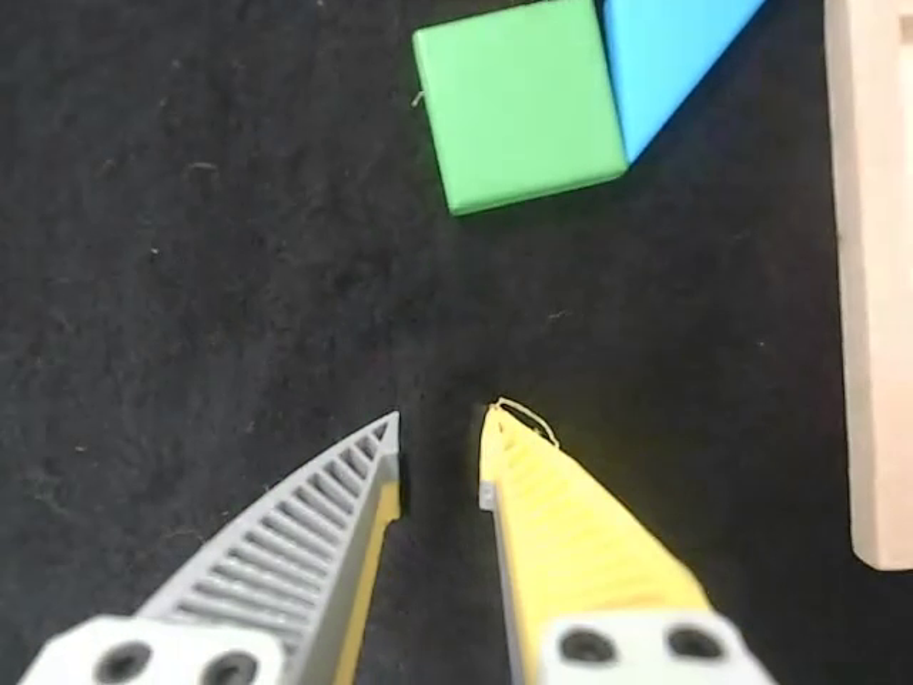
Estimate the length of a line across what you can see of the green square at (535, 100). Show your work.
Real size ≈ 3.4 cm
Opposite edges: (431, 123), (609, 84)
Apparent size = √((609 - 431)² + (123 - 84)²) = 182 px
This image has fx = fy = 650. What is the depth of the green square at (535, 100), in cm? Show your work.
Distance = focal length × real size / apparent size = 650 × 3.4 / 182 = 12.1 cm
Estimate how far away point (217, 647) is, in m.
0.070
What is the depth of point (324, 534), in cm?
9.5
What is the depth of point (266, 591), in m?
0.083
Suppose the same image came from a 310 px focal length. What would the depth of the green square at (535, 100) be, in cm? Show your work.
Distance = focal length × real size / apparent size = 310 × 3.4 / 182 = 5.8 cm
